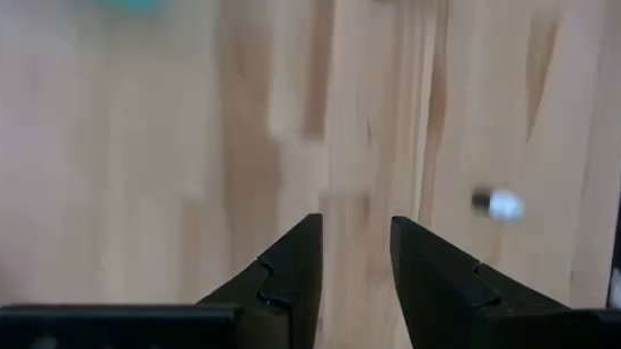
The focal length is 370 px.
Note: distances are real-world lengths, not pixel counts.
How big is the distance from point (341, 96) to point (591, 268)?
0.309 m

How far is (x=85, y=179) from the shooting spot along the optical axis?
0.253 m

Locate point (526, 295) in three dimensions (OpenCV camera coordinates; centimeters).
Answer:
(3.8, 2.1, 6.1)

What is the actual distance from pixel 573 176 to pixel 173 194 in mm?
360

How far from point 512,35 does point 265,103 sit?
0.750 ft

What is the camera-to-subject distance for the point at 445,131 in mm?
308

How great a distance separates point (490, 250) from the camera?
325 mm

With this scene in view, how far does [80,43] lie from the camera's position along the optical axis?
0.247m

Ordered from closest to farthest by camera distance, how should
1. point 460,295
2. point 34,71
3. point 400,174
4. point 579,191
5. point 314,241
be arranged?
point 460,295
point 314,241
point 34,71
point 400,174
point 579,191

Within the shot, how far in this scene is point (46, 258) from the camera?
252 millimetres

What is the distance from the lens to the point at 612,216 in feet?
1.157

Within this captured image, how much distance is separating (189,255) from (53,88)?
0.142 m

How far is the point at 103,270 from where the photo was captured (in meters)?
0.259

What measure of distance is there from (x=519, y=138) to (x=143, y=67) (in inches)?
12.46

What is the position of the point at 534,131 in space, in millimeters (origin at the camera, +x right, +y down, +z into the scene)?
(208, -40, 327)

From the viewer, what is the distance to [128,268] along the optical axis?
0.263 meters

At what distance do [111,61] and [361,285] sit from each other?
0.249m

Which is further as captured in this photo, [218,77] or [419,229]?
[218,77]

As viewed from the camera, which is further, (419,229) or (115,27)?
(115,27)

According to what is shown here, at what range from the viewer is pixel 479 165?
317 millimetres

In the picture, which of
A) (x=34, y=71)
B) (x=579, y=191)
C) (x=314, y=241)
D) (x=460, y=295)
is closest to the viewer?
(x=460, y=295)

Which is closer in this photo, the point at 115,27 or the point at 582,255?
the point at 115,27

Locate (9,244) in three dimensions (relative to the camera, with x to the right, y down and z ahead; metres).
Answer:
(-0.195, 0.045, 0.247)
